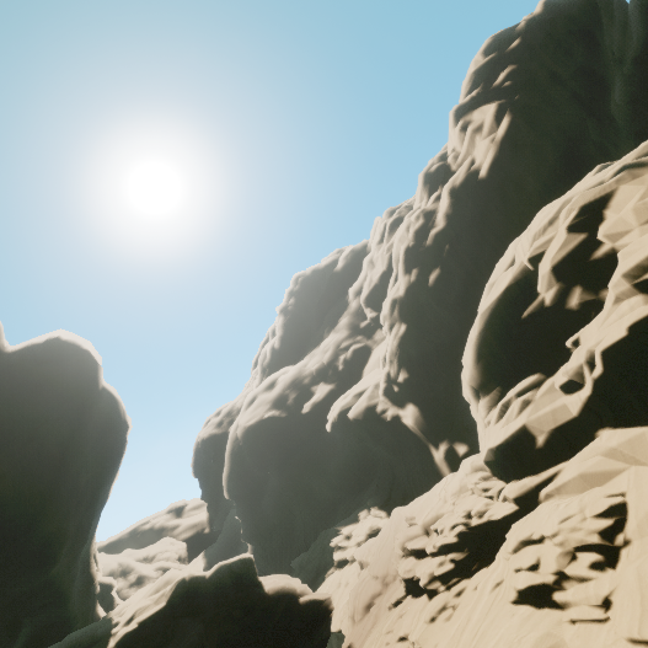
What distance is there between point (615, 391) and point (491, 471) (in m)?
8.60

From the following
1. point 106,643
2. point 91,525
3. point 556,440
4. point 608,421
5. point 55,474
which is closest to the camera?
point 608,421

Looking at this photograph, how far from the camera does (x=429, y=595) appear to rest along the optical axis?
1649cm

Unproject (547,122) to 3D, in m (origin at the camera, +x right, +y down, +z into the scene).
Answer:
(18.66, -16.67, 31.71)

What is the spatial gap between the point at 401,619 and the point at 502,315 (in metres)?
15.0

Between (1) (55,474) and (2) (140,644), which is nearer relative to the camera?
(2) (140,644)

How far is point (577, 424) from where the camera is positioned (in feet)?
47.8

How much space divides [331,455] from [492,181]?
3854cm

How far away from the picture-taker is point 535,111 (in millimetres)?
31684

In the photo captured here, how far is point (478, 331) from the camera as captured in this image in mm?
20077

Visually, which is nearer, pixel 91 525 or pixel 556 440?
pixel 556 440

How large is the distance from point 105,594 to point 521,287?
5112cm

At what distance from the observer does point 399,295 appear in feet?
140

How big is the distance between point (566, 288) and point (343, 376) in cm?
4740

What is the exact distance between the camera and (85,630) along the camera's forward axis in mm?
20417

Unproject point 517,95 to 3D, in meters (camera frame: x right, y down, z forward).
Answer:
(16.90, -19.81, 33.49)

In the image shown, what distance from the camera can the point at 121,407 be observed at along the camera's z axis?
35.8 metres

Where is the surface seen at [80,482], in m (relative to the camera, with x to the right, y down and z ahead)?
(-18.87, 12.48, 32.02)

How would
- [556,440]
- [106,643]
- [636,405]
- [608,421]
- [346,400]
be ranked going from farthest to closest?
1. [346,400]
2. [106,643]
3. [556,440]
4. [608,421]
5. [636,405]

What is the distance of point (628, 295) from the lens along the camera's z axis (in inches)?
488

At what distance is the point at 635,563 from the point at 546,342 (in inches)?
372

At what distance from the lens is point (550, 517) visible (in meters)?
13.1

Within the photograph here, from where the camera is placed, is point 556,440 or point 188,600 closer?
point 556,440
